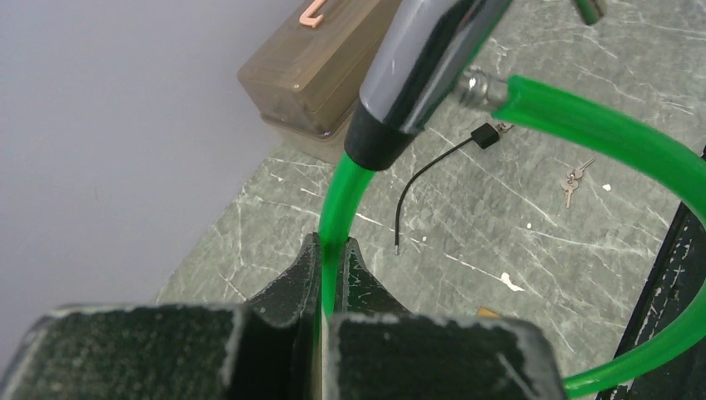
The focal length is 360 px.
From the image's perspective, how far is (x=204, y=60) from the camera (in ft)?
2.186

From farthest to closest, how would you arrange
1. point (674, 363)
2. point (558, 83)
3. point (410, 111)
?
point (558, 83), point (674, 363), point (410, 111)

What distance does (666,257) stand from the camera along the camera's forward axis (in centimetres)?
39.1

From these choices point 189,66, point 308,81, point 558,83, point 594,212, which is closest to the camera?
point 594,212

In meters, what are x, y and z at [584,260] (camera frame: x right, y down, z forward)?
(0.278, 0.069, 0.426)

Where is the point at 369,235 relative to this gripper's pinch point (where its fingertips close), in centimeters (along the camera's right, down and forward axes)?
(3.4, 3.6, 43.4)

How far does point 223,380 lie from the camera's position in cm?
3.1

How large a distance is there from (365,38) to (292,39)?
0.127 meters

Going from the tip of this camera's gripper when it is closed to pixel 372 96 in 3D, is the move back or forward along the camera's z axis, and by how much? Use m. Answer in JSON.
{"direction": "back", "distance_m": 0.033}

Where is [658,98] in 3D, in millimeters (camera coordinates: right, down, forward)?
(423, -143, 490)

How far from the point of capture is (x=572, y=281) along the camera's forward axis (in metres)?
0.419

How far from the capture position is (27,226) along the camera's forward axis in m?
0.559

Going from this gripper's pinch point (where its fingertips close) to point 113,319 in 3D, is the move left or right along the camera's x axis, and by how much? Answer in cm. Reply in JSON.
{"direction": "left", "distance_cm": 1.7}

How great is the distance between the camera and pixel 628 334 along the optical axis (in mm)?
371

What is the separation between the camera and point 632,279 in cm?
39.4

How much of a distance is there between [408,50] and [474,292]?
0.418 meters

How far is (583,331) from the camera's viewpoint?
15.33 inches

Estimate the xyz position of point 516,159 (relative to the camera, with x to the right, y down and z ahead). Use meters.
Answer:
(0.247, -0.064, 0.538)

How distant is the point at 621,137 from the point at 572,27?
64.7 centimetres

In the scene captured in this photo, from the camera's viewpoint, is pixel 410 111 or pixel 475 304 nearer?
pixel 410 111

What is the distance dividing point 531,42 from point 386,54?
2.221 feet

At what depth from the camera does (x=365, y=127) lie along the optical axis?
0.122 meters

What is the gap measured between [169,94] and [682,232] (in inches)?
30.44

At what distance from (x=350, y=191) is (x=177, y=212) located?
68.4 cm

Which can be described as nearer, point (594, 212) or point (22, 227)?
point (594, 212)

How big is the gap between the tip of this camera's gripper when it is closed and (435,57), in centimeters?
8.1
